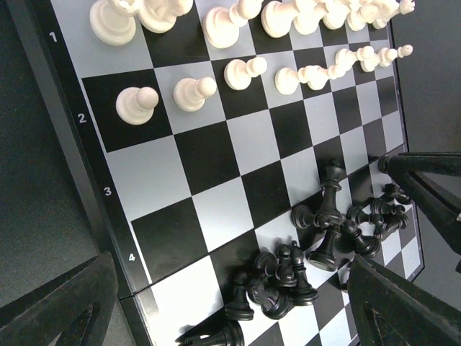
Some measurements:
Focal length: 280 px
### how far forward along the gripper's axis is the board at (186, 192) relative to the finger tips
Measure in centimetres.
5.0 cm.

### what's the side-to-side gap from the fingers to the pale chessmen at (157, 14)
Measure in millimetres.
34 mm left.

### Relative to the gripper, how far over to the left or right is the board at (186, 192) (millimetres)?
24 mm left.

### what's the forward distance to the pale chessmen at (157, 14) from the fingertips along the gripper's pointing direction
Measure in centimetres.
6.7 cm.

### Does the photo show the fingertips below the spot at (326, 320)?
No.

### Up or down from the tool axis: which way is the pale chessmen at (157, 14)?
Up.

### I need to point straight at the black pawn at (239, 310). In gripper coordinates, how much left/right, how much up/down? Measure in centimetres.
0.3 cm right, 5.4 cm down.

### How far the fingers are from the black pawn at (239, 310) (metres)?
0.061 m.

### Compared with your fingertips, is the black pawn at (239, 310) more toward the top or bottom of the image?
Bottom.

